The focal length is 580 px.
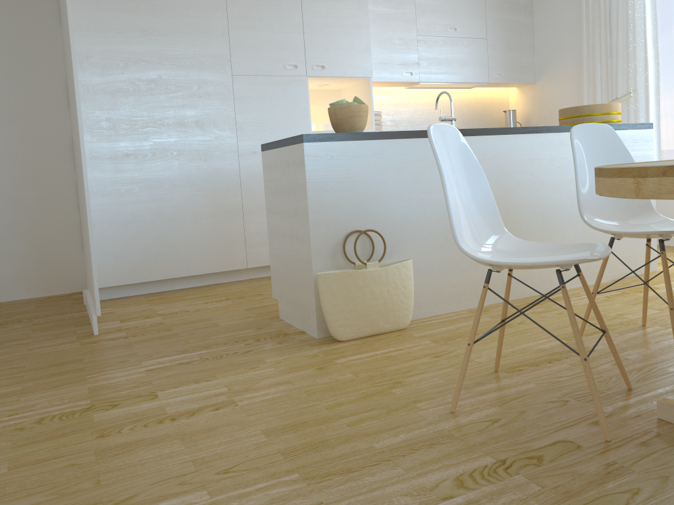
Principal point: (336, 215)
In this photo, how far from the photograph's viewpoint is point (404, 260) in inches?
112

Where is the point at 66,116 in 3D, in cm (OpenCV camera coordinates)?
(-204, -75, 439)

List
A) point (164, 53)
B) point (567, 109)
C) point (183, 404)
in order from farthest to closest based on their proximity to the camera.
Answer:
point (164, 53) > point (567, 109) > point (183, 404)

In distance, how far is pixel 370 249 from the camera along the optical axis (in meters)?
2.82

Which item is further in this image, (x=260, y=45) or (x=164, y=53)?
(x=260, y=45)

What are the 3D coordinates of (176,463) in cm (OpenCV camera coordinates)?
(-44, 67, 158)

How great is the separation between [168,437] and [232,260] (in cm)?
265

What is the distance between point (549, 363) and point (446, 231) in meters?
0.99

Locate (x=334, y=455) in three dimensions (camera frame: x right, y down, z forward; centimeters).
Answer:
(-1, 65, 157)

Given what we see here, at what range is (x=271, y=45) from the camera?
175 inches

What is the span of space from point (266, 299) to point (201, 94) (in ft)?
5.26

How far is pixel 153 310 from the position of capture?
3.61 metres

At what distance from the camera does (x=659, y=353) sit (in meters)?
2.20

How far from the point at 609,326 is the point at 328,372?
1.30 metres

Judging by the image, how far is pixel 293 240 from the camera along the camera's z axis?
288 centimetres

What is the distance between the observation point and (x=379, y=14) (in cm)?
508

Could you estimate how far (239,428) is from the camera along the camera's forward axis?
5.84ft

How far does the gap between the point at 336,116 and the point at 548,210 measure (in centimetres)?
137

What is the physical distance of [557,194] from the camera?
3.34 m

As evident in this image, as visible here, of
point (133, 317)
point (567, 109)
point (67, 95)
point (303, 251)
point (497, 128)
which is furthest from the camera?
point (67, 95)

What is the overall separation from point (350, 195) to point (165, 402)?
4.05 ft

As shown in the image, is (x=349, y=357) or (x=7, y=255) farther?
(x=7, y=255)

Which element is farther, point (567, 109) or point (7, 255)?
point (7, 255)
